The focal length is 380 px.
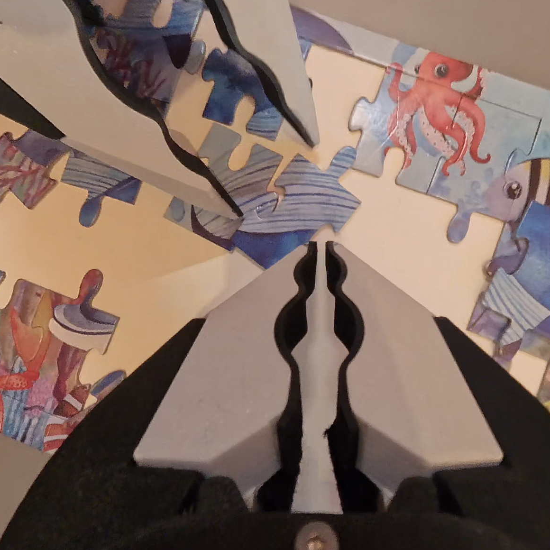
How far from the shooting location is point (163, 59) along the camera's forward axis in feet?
0.590

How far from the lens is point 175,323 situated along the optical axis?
6.57 inches

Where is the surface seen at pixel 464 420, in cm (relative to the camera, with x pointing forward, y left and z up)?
(6.6, -3.5, -2.7)

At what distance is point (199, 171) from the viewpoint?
0.137 meters

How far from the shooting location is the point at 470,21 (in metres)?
0.158

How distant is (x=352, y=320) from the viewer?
0.323 ft

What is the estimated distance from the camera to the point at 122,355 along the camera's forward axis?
0.556 feet

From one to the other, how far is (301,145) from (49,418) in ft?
0.514

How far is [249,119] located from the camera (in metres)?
0.171

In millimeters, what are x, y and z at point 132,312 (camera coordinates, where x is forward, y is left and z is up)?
(171, 59, -17)

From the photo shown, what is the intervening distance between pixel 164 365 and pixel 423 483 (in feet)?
0.183

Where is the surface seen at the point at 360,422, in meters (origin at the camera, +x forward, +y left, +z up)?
(0.068, -0.016, -0.027)

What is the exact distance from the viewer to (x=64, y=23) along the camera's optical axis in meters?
0.103

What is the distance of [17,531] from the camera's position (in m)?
0.059
